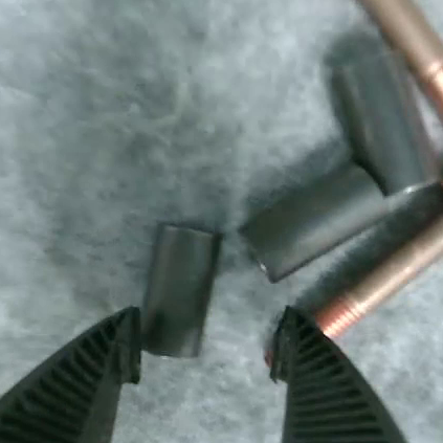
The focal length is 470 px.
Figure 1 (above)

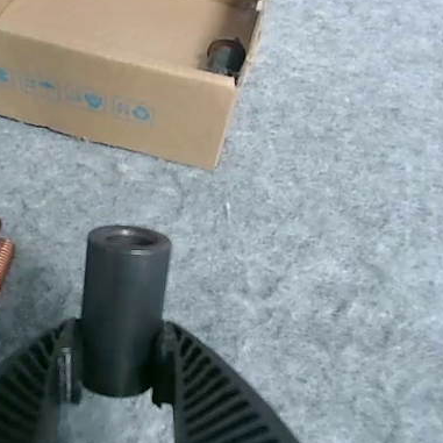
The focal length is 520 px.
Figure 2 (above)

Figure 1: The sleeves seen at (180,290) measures 0.7 inches across.
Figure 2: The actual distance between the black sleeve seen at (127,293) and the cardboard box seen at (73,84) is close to 5.8 inches.
